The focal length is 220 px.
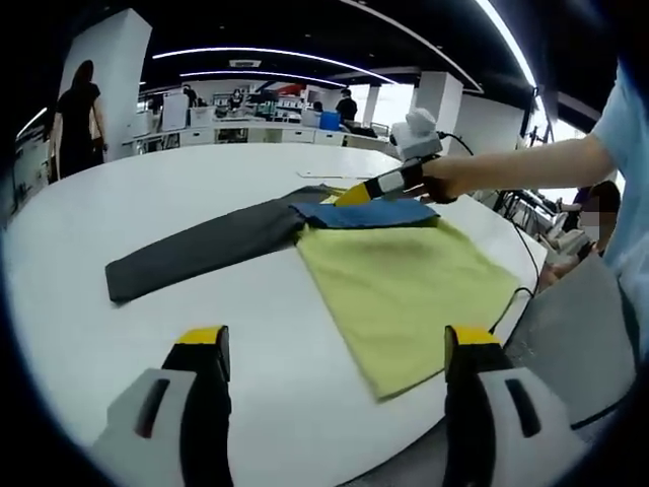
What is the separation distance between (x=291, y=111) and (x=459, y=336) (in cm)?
594.4

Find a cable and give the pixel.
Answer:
(536,273)

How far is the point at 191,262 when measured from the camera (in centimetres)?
22.2

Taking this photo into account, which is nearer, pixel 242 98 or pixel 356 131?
pixel 356 131

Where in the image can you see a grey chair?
[578, 335]

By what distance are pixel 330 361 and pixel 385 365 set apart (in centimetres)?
4.9

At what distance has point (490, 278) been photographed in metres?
0.297

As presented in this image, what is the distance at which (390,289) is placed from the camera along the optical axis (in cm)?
24.6

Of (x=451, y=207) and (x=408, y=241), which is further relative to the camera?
(x=451, y=207)

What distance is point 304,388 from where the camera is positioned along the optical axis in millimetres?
135

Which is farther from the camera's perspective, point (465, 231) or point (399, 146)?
point (465, 231)

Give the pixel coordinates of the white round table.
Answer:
(152, 193)

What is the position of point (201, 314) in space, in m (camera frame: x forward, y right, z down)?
(0.169, -0.129, 0.072)

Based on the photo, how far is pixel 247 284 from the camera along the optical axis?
0.711ft

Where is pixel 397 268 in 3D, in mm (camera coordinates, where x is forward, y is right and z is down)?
(283, 86, 40)

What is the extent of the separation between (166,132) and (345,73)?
5.861 meters

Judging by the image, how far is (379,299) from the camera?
230 millimetres

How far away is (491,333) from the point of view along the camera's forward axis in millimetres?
197

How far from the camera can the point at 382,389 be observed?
0.141m

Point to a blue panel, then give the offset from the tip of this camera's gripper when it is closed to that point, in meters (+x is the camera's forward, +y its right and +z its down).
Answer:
[370, 213], offset (0.281, 0.072, -0.100)

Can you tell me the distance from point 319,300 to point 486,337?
0.167 metres
